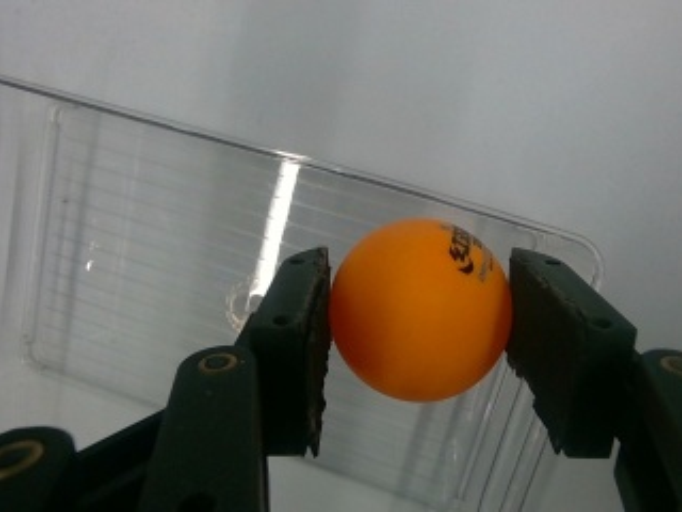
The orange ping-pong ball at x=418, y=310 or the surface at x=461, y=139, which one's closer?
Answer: orange ping-pong ball at x=418, y=310
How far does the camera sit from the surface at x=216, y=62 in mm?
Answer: 231
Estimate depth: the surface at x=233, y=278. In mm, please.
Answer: 245
